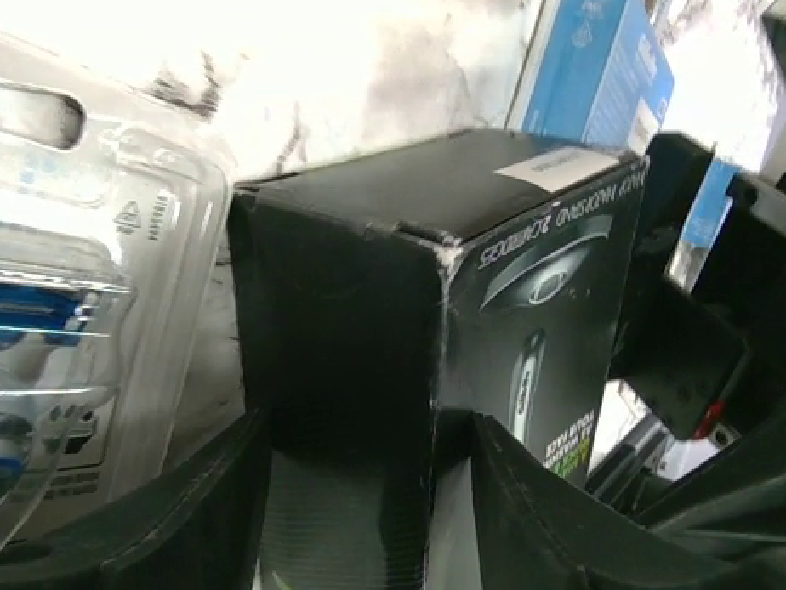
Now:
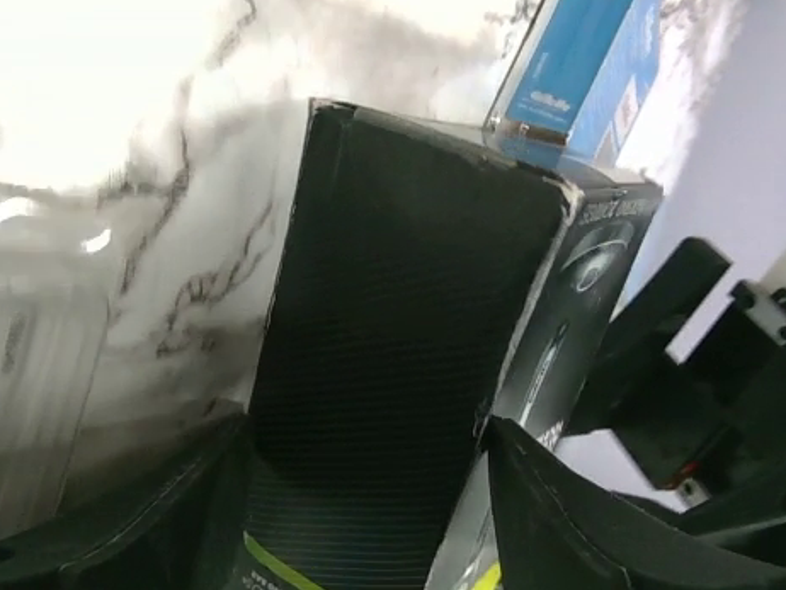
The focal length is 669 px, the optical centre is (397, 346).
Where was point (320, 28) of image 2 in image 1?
out of view
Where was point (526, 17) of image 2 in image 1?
out of view
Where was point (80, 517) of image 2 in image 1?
on the gripper
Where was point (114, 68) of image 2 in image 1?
out of view
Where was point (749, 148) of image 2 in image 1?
out of view
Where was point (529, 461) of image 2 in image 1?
on the gripper
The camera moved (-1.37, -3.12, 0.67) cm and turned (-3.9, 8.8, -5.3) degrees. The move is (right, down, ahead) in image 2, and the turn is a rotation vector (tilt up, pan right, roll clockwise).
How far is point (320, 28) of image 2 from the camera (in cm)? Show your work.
Same point in image 1: out of view, so can't triangulate
Depth by eye ~ 11.9 cm
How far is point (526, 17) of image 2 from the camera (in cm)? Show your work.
Same point in image 1: out of view, so can't triangulate
Depth by eye ~ 19.5 cm
